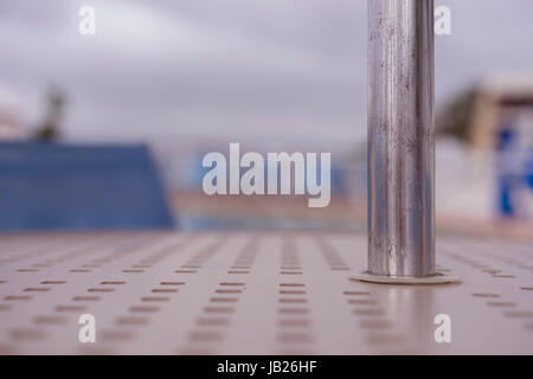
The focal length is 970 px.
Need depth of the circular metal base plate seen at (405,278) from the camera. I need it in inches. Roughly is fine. Around 22 inches.
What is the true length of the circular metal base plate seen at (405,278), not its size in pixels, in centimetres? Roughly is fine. Looks like 7 centimetres.
